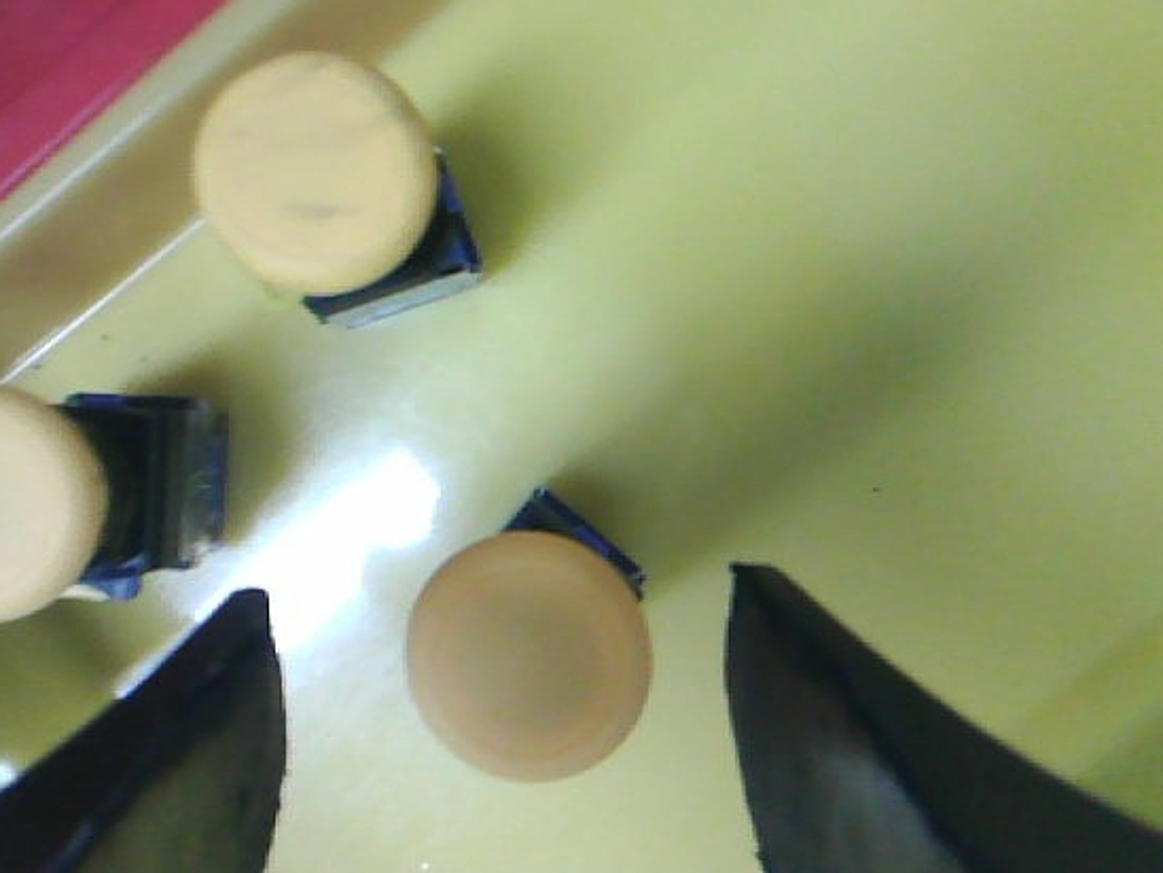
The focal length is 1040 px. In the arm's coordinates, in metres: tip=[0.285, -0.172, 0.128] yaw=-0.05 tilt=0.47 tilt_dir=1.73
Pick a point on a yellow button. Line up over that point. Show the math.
Yellow button: pixel (530, 640)
Spot straight below the gripper: (546, 611)
Offset right in the picture ≈ -0.003 m
Offset up in the picture ≈ -0.004 m
Picture right, in the arm's axes = (cos(yaw), sin(yaw)) = (cos(-0.05), sin(-0.05)) = (0.999, -0.050)
Picture up, in the arm's axes = (-sin(yaw), cos(yaw)) = (0.050, 0.999)
Move = offset right × picture right + offset up × picture up = -0.003 × (0.999, -0.050) + (-0.004) × (0.050, 0.999) = (-0.003, -0.004) m
New position = tip + move = (0.285, -0.172) + (-0.003, -0.004) = (0.282, -0.176) m
Length of the move = √((-0.003)² + (-0.004)²) = 0.005 m
Already lined up (within 0.02 m)? 0.005 < 0.02, so yes
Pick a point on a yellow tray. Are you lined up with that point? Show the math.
Yellow tray: pixel (812, 164)
Spot straight below the gripper: (546, 611)
Offset right in the picture ≈ 0.056 m
Offset up in the picture ≈ 0.088 m
Picture right, in the arm's axes = (cos(yaw), sin(yaw)) = (cos(-0.05), sin(-0.05)) = (0.999, -0.050)
Picture up, in the arm's axes = (-sin(yaw), cos(yaw)) = (0.050, 0.999)
Move = offset right × picture right + offset up × picture up = 0.056 × (0.999, -0.050) + 0.088 × (0.050, 0.999) = (0.060, 0.085) m
New position = tip + move = (0.285, -0.172) + (0.060, 0.085) = (0.345, -0.087) m
Length of the move = √(0.060² + 0.085²) = 0.104 m
Lined up (within 0.02 m)? 0.104 ≥ 0.02, so no
